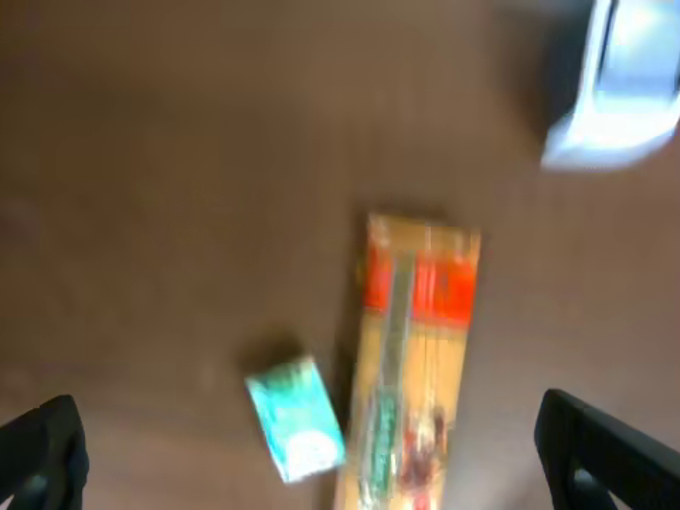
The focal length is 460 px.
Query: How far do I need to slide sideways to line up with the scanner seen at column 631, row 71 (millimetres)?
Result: 231 millimetres right
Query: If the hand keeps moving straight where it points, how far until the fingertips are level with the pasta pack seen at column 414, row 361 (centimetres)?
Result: 19.5 centimetres
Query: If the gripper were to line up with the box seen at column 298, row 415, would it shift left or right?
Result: Left
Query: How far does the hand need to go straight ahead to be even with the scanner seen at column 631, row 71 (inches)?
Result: 11.3 inches
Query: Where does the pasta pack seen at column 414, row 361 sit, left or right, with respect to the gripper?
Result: Right
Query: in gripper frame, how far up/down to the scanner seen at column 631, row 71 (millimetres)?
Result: 47 millimetres up
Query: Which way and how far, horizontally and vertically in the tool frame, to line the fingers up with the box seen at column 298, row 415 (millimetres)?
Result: 10 millimetres left, 174 millimetres down
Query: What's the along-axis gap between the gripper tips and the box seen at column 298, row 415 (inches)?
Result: 6.8 inches
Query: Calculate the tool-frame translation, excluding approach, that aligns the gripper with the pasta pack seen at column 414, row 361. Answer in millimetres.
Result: 74 millimetres right, 143 millimetres down
